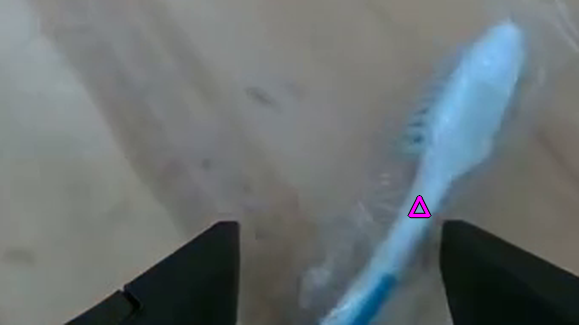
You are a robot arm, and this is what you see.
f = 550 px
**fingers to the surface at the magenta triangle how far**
~18 millimeters

